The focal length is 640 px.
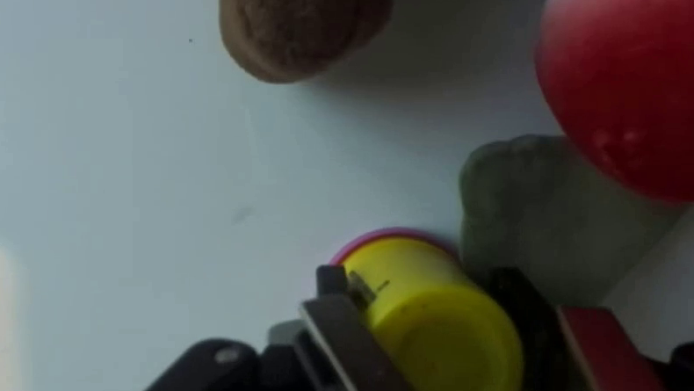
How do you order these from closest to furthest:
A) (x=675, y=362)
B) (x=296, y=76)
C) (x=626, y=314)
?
(x=675, y=362), (x=296, y=76), (x=626, y=314)

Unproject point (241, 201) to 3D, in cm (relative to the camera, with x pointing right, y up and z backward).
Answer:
(-3.2, -0.2, -19.1)

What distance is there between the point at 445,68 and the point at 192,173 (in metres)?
0.082

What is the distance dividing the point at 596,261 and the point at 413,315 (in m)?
0.084

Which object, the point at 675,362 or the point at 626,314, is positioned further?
the point at 626,314

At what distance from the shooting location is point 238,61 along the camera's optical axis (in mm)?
161

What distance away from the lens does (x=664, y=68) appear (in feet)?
0.466

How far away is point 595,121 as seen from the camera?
0.518 ft

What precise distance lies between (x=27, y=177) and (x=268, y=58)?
0.289 feet

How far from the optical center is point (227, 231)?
0.191 meters

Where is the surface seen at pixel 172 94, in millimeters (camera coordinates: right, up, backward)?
(-51, 30, -186)

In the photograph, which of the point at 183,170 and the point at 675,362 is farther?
the point at 183,170

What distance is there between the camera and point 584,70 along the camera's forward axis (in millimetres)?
154

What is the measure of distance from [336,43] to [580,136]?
6.5cm

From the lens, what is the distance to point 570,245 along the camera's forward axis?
0.639 feet

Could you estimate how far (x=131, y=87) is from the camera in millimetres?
185

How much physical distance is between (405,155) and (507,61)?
0.041 m

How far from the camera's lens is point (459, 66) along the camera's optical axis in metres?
0.196

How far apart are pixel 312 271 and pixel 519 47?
0.301 feet

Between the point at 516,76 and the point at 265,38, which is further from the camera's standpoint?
the point at 516,76

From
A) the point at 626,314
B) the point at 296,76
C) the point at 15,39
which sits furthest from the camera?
the point at 626,314

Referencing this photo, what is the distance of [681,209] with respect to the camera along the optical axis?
202mm

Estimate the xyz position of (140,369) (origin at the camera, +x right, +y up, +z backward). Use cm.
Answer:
(-6.3, -5.3, -19.1)
